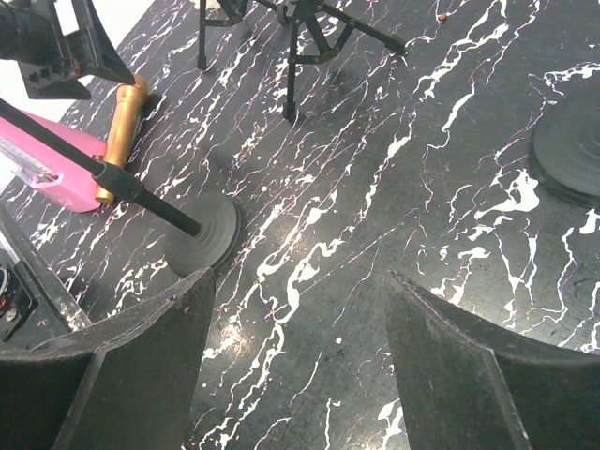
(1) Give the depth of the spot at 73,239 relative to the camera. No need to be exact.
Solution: Approximately 22 inches.
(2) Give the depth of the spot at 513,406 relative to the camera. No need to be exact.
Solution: Approximately 2 inches.
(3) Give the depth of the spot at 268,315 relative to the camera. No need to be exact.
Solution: Approximately 14 inches.
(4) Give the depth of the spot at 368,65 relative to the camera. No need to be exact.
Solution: Approximately 17 inches.
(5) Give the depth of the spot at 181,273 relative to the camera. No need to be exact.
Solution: Approximately 16 inches.
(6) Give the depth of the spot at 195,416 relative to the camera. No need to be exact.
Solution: Approximately 14 inches.
